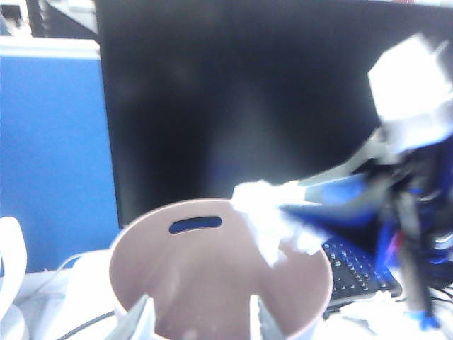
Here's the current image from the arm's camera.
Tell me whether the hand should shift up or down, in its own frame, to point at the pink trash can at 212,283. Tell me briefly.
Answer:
The gripper should go down.
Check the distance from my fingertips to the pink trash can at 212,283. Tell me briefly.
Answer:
The pink trash can at 212,283 is 327 mm away.
